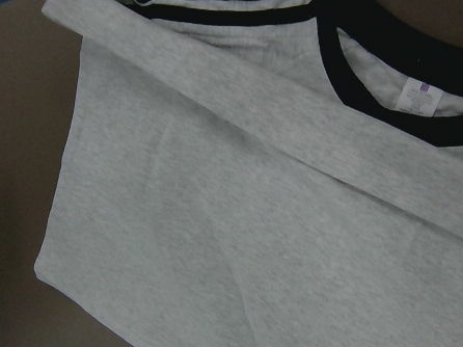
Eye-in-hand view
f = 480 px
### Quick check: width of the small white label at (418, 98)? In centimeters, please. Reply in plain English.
The small white label at (418, 98) is approximately 2.6 centimeters in width.

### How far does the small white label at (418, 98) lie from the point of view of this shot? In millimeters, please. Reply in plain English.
The small white label at (418, 98) has a depth from the camera of 332 millimeters.

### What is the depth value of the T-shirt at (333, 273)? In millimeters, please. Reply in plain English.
From the lens, the T-shirt at (333, 273) is about 371 millimeters away.

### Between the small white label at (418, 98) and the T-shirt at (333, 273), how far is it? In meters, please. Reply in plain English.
The distance from the T-shirt at (333, 273) to the small white label at (418, 98) is 0.144 meters.

